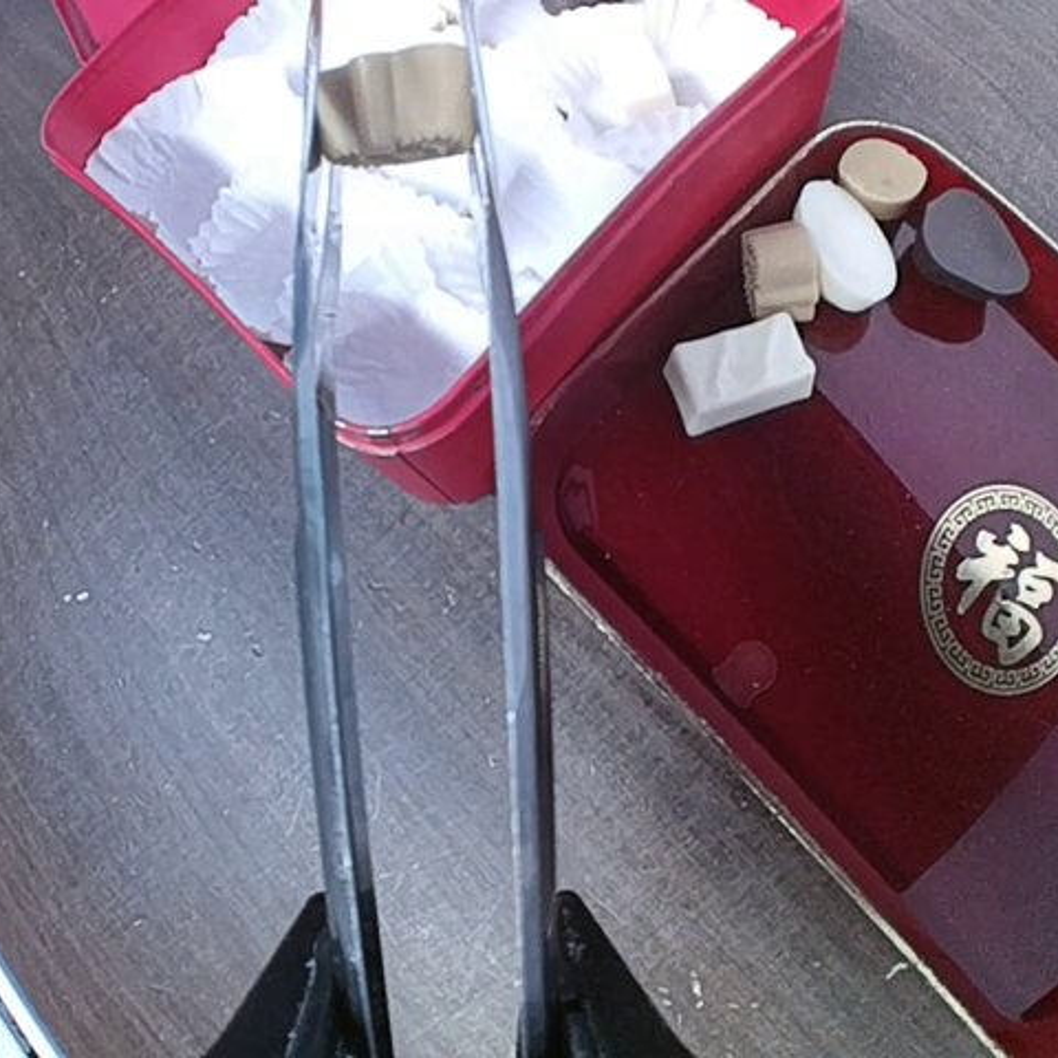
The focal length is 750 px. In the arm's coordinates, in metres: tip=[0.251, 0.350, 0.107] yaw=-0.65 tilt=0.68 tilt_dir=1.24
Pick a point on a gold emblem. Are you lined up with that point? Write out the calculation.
Gold emblem: pixel (1003, 556)
Spot straight below the gripper: (538, 816)
Gap right in the picture ≈ 0.130 m
Gap up in the picture ≈ 0.056 m
Picture right, in the arm's axes = (cos(yaw), sin(yaw)) = (cos(-0.65), sin(-0.65)) = (0.796, -0.605)
Picture up, in the arm's axes = (-sin(yaw), cos(yaw)) = (0.605, 0.796)
Move = gap right · picture right + gap up · picture up = 0.130 · (0.796, -0.605) + 0.056 · (0.605, 0.796) = (0.137, -0.034) m
New position = tip + move = (0.251, 0.350) + (0.137, -0.034) = (0.388, 0.316) m
Length of the move = √(0.137² + (-0.034)²) = 0.141 m
Lined up (within 0.02 m)? 0.141 ≥ 0.02, so no
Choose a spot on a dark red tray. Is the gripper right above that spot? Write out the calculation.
Dark red tray: pixel (772, 556)
Spot straight below the gripper: (538, 816)
Gap right in the picture ≈ 0.063 m
Gap up in the picture ≈ 0.062 m
Picture right, in the arm's axes = (cos(yaw), sin(yaw)) = (cos(-0.65), sin(-0.65)) = (0.796, -0.605)
Picture up, in the arm's axes = (-sin(yaw), cos(yaw)) = (0.605, 0.796)
Move = gap right · picture right + gap up · picture up = 0.063 · (0.796, -0.605) + 0.062 · (0.605, 0.796) = (0.088, 0.011) m
New position = tip + move = (0.251, 0.350) + (0.088, 0.011) = (0.339, 0.361) m
Length of the move = √(0.088² + 0.011²) = 0.089 m
Lined up (within 0.02 m)? 0.089 ≥ 0.02, so no
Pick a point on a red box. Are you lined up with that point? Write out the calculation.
Red box: pixel (137, 45)
Spot straight below the gripper: (538, 816)
Gap right in the picture ≈ -0.110 m
Gap up in the picture ≈ 0.237 m
Picture right, in the arm's axes = (cos(yaw), sin(yaw)) = (cos(-0.65), sin(-0.65)) = (0.796, -0.605)
Picture up, in the arm's axes = (-sin(yaw), cos(yaw)) = (0.605, 0.796)
Move = gap right · picture right + gap up · picture up = -0.110 · (0.796, -0.605) + 0.237 · (0.605, 0.796) = (0.056, 0.255) m
New position = tip + move = (0.251, 0.350) + (0.056, 0.255) = (0.307, 0.605) m
Length of the move = √(0.056² + 0.255²) = 0.261 m
Lined up (within 0.02 m)? 0.261 ≥ 0.02, so no
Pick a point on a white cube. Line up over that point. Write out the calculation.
White cube: pixel (754, 369)
Spot straight below the gripper: (538, 816)
Gap right in the picture ≈ 0.062 m
Gap up in the picture ≈ 0.106 m
Picture right, in the arm's axes = (cos(yaw), sin(yaw)) = (cos(-0.65), sin(-0.65)) = (0.796, -0.605)
Picture up, in the arm's axes = (-sin(yaw), cos(yaw)) = (0.605, 0.796)
Move = gap right · picture right + gap up · picture up = 0.062 · (0.796, -0.605) + 0.106 · (0.605, 0.796) = (0.113, 0.047) m
New position = tip + move = (0.251, 0.350) + (0.113, 0.047) = (0.364, 0.397) m
Length of the move = √(0.113² + 0.047²) = 0.122 m
Already lined up (within 0.02 m)? 0.122 ≥ 0.02, so no
